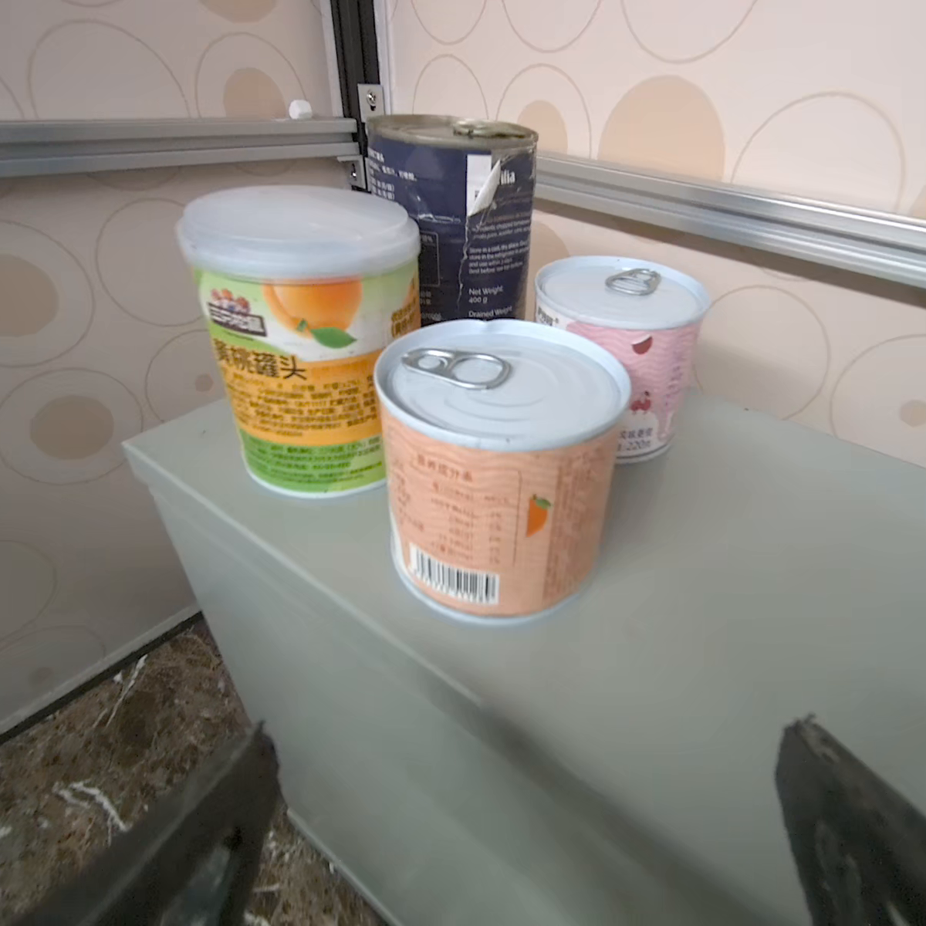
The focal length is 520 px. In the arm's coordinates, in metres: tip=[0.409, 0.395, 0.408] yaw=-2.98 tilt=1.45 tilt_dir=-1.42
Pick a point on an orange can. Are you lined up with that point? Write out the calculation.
Orange can: at (500, 473)
Spot straight below the gripper: (514, 847)
Offset right in the image ≈ -0.007 m
Offset up in the image ≈ 0.055 m
Image right, in the arm's axes = (cos(yaw), sin(yaw)) = (cos(-2.98), sin(-2.98)) = (-0.987, -0.161)
Image up, in the arm's axes = (-sin(yaw), cos(yaw)) = (0.161, -0.987)
Move = offset right * image right + offset up * image up = -0.007 * (-0.987, -0.161) + 0.055 * (0.161, -0.987) = (0.016, -0.053) m
Goal = tip + move = (0.409, 0.395) + (0.016, -0.053) = (0.425, 0.342) m
Length of the move = sqrt(0.016^2 + (-0.053)^2) = 0.055 m
Lined up (within 0.02 m)? 0.055 >= 0.02, so no
